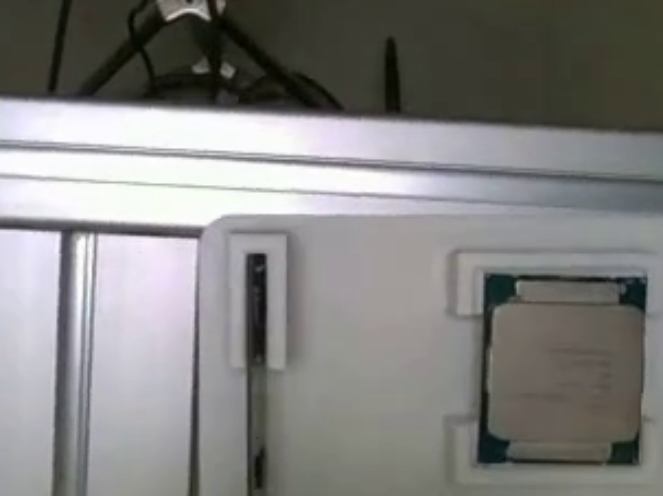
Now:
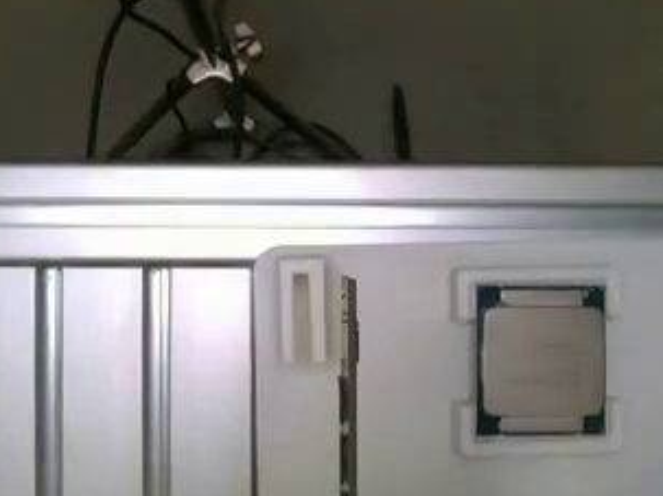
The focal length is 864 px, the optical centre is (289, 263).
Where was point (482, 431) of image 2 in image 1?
[484, 457]
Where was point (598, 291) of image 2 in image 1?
[638, 285]
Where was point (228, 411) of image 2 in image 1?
[163, 416]
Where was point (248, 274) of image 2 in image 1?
[194, 246]
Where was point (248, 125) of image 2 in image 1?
[226, 72]
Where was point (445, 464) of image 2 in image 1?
[435, 495]
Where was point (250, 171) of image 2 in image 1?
[207, 116]
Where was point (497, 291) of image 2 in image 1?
[511, 282]
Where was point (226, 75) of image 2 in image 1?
[203, 13]
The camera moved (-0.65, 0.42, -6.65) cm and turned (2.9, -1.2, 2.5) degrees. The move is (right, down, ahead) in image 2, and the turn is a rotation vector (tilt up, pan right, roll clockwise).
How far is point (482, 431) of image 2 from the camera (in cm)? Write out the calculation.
In image 1: (484, 457)
Lens distortion: small
With the camera's turn undone = (484, 457) rotated by (-2.9, 1.2, -2.5) degrees = (515, 495)
Parallax in y = 495 - 431 = 64 px
Pixels from centre = 495 - 263 = 232 px
Depth = (focal length · move down - pixels from centre · move ahead) / parallax = (864 · 0.42 - 232 · (-6.65)) / 64 = (362.88 - (-1542.8)) / 64 = 1905.68 / 64 = 29.8 cm
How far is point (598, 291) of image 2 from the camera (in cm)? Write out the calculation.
In image 1: (638, 285)
Lens distortion: small
With the camera's turn undone = (638, 285) rotated by (-2.9, 1.2, -2.5) degrees = (662, 313)
Parallax in x = 662 - 598 = 64 px
Pixels from centre = 662 - 289 = 373 px
Depth = (focal length · move right - pixels from centre · move ahead) / parallax = (864 · (-0.65) - 373 · (-6.65)) / 64 = (-561.6 - (-2480.45)) / 64 = 1918.85 / 64 = 30.0 cm
